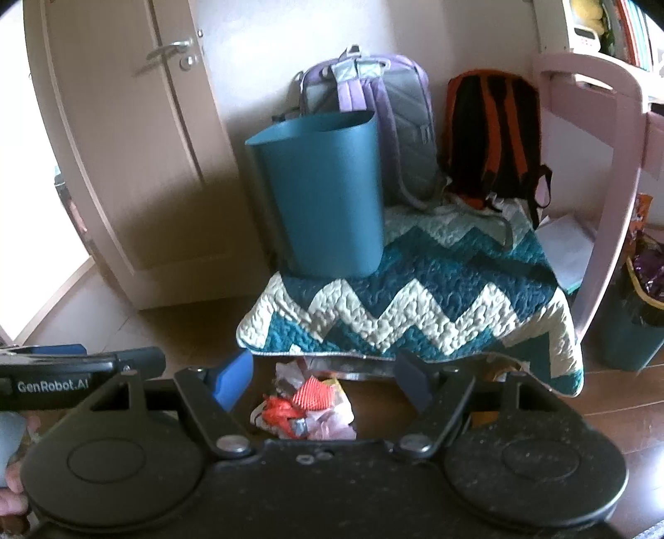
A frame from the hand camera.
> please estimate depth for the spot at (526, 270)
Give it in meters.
about 0.512 m
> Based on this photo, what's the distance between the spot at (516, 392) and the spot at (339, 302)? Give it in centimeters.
about 50.9 cm
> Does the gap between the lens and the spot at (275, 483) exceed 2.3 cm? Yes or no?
yes
